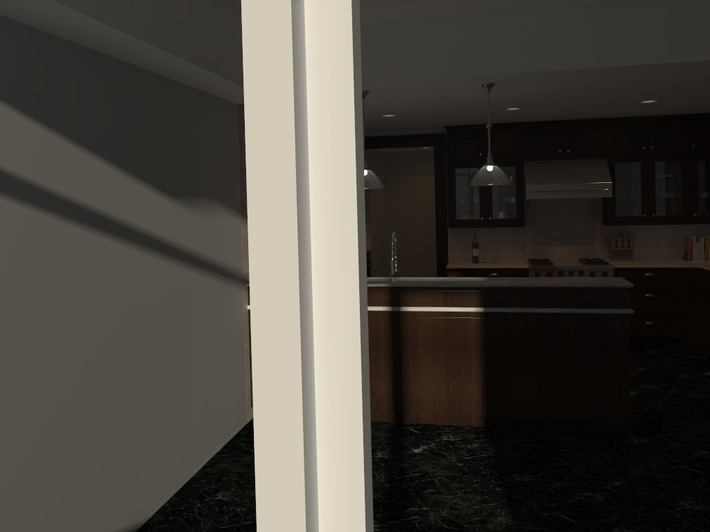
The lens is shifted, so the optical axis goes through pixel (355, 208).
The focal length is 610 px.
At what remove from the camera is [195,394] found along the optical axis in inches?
155

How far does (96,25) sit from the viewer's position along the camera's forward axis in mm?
2572

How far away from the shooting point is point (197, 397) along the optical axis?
3.96 metres

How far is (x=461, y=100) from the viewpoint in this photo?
549 cm

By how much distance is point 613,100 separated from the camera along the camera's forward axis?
18.8 feet

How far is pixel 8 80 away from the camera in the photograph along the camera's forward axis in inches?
95.9

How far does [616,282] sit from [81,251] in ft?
11.3

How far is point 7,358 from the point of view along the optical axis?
2.39 meters

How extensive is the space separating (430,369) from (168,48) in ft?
9.59

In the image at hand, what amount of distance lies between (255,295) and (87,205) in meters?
2.44

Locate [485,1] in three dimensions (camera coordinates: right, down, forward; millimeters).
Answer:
(852, -1351, 3989)

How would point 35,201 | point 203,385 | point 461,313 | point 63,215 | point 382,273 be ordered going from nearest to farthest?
point 35,201
point 63,215
point 203,385
point 461,313
point 382,273

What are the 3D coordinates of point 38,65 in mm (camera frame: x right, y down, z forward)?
(-1346, -607, 2602)

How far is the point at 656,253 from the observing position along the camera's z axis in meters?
7.31

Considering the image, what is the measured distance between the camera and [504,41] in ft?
14.2

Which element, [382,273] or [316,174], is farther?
[382,273]

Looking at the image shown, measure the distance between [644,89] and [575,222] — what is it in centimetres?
262

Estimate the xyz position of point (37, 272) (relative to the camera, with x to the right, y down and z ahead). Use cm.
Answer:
(-133, 27, 257)

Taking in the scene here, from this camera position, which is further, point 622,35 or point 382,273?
point 382,273

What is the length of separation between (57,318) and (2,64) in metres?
1.09

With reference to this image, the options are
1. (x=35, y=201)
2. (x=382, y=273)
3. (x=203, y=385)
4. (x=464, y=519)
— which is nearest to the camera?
(x=35, y=201)

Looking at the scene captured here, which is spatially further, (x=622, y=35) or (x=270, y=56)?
(x=622, y=35)

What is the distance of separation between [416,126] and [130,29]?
5.01m
